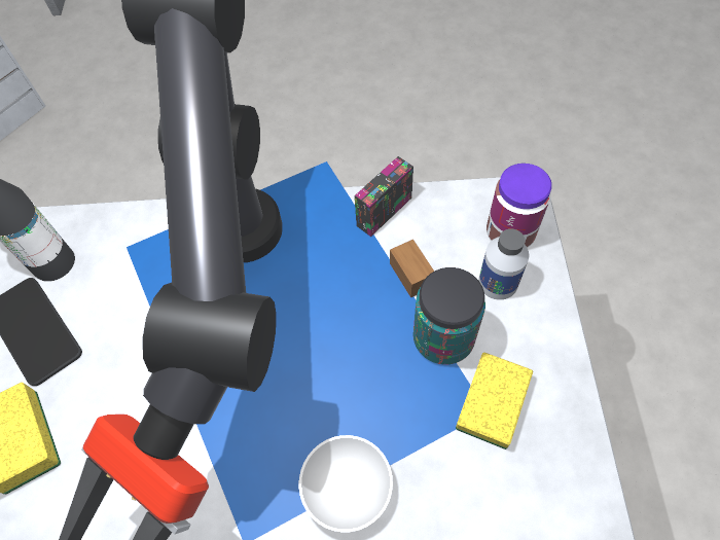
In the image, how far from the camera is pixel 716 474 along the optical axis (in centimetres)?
144.5

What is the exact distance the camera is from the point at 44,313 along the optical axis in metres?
0.830

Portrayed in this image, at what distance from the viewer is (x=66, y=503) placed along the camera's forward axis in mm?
714

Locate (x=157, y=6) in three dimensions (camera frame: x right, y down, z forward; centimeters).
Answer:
(-18.6, -24.3, 58.1)

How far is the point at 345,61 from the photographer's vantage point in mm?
2175

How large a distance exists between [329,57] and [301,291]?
1.552 metres

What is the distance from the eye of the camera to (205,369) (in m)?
0.517

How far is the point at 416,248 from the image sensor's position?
82.5cm

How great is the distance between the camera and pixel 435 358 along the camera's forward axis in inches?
30.06

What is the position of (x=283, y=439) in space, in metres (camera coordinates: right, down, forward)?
(-0.091, 0.202, 0.741)

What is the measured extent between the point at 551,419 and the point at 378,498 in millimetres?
227

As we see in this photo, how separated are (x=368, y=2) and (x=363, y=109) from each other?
1.745ft

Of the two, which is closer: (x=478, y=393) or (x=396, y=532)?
(x=396, y=532)

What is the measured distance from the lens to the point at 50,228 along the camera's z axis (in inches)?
32.24

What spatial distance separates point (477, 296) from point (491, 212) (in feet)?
0.586

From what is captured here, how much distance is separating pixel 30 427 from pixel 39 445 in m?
0.027

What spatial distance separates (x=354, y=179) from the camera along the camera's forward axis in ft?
6.287

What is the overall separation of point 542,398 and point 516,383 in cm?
4.3

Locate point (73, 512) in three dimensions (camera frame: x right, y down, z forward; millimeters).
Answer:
(-261, 221, 567)
